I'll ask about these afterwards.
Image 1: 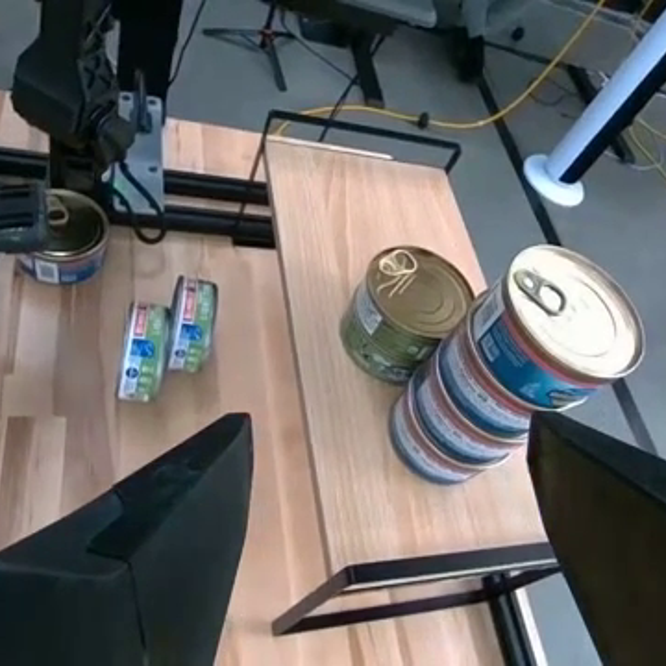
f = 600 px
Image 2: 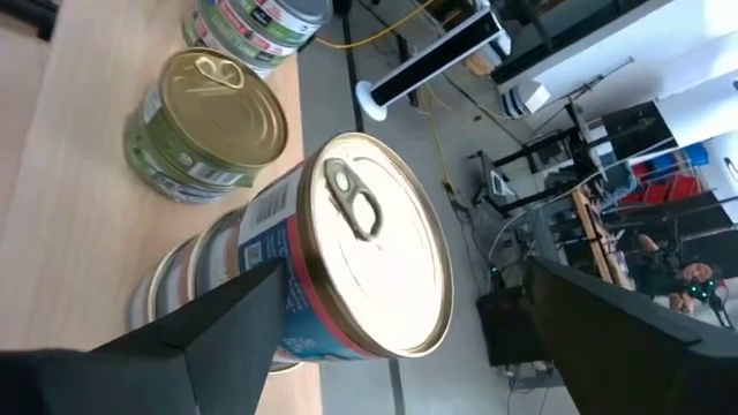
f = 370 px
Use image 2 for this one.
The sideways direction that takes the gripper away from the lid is right.
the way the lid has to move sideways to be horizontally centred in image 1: left.
